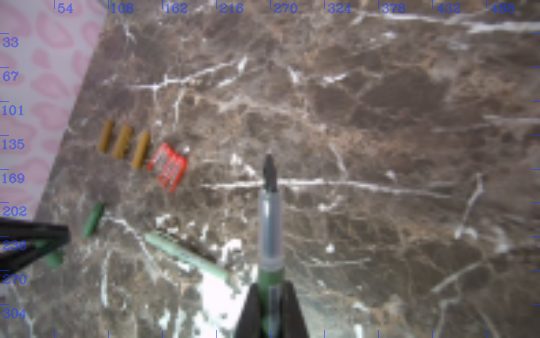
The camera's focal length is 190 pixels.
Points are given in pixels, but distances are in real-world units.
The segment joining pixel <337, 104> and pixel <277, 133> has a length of 74 mm.
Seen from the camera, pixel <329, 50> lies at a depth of 230 mm.
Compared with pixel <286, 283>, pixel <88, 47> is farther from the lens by 410 mm.
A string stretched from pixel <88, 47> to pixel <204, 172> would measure 540 mm.
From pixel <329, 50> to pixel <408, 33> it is 80 mm.
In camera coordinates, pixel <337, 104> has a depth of 215 mm.
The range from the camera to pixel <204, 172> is 265 mm.
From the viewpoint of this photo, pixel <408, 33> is 201 mm away.
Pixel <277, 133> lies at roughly 235 mm from the camera.
